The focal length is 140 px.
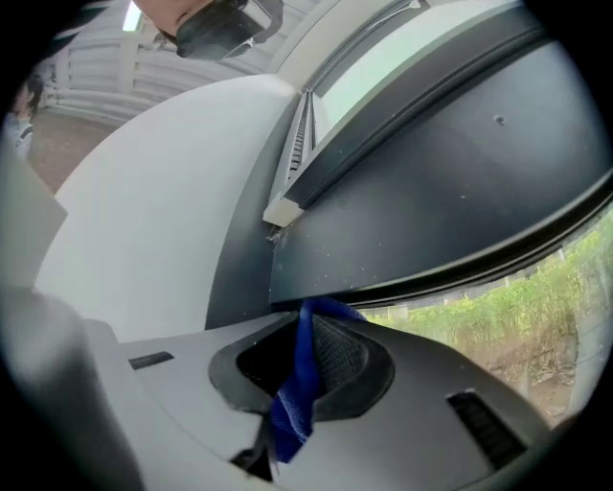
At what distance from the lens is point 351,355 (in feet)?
0.210

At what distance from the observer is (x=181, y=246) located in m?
0.141

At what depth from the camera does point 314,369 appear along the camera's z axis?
0.293 ft

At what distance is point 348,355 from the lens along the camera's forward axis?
0.067 metres

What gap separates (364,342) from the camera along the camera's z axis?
2.42 inches

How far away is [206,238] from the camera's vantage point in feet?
0.522

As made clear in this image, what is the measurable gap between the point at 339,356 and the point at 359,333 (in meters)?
0.020

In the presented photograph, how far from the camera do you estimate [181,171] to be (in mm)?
167

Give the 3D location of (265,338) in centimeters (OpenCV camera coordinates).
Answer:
(-2.3, 5.1, 6.9)

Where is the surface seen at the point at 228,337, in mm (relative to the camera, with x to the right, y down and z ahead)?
(-43, 49, 63)

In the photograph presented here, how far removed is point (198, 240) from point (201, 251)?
0.016 metres

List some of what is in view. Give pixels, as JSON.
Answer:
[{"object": "blue cloth", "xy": [300, 383]}]

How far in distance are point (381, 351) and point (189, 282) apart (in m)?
0.186

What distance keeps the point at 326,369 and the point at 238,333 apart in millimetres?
65

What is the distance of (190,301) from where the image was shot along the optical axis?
126 millimetres
